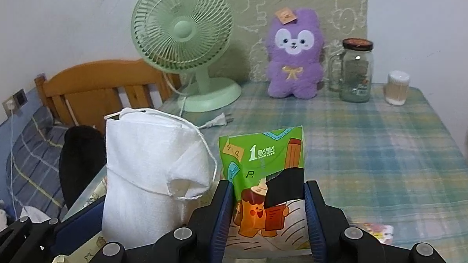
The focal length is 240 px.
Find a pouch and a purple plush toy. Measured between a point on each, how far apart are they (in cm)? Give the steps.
Pouch: at (152, 171), depth: about 10.0 cm
Purple plush toy: at (295, 58), depth: about 53.3 cm
Offset across the image: about 21.3 cm
Depth offset = 53.3 - 10.0 = 43.3 cm
Straight-line distance = sqrt(offset across the image^2 + depth offset^2) = sqrt(21.3^2 + 43.3^2) = 48.3 cm
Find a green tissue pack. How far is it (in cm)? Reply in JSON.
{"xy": [266, 190], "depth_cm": 11.8}
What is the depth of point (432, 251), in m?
0.060
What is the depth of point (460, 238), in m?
0.221
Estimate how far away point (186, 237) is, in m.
0.075
